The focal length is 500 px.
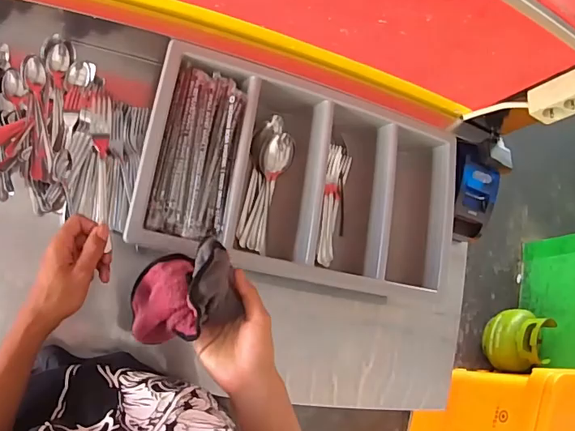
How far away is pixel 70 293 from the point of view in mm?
460

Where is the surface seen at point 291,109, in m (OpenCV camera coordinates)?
(0.008, -0.162, 0.750)

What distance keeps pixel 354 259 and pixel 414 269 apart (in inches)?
4.31

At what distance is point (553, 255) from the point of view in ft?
6.586

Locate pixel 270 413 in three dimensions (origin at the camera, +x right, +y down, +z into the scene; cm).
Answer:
(-1.3, 20.2, 48.1)

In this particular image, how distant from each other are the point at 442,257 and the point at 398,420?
48.56 inches

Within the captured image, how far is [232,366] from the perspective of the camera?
0.502 meters

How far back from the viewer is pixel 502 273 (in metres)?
2.087

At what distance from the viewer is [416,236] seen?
2.650 ft

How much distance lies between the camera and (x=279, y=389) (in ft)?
1.628

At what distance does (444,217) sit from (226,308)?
43.0cm

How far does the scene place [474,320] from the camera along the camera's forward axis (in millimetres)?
1965

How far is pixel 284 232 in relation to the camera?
756mm

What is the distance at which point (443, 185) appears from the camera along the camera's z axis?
799 millimetres

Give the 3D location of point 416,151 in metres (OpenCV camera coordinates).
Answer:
(0.219, -0.104, 0.812)
